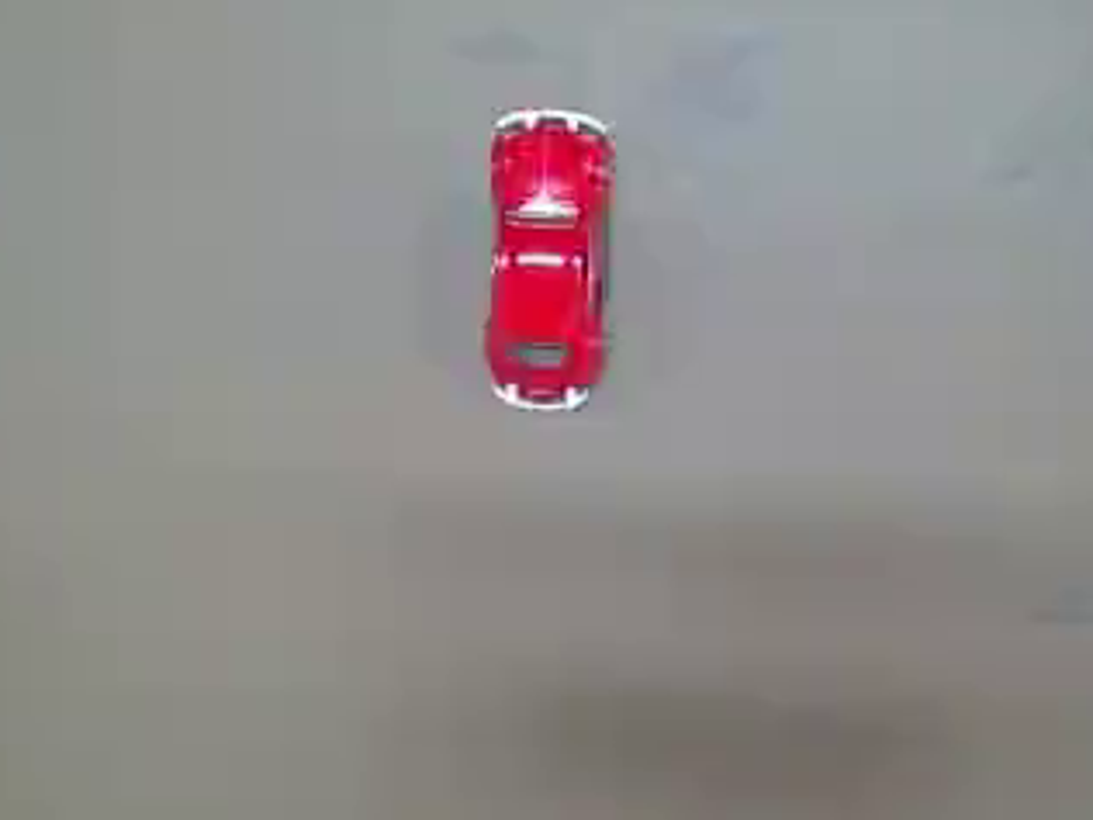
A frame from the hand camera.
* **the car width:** 1.7 inches
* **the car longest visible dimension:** 4.6 inches
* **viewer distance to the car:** 20.1 inches
